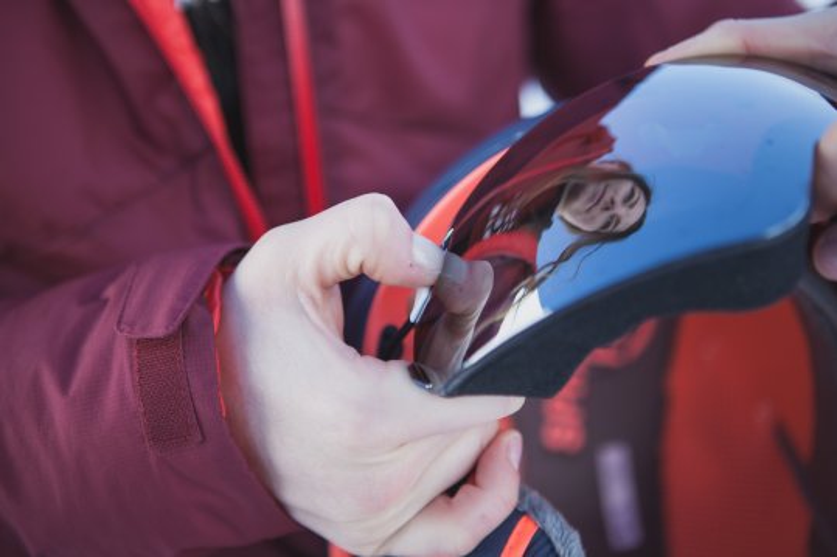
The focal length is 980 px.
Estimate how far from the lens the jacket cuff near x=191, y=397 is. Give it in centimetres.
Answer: The depth is 40.0 centimetres.
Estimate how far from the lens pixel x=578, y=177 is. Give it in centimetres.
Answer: The depth is 36.8 centimetres.
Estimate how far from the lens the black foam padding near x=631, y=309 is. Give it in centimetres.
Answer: The depth is 34.4 centimetres.
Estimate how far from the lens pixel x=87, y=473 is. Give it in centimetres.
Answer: The depth is 41.8 centimetres.
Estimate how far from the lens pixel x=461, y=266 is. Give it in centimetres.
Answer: The depth is 38.4 centimetres.
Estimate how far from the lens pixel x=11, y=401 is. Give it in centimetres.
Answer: The depth is 43.4 centimetres.
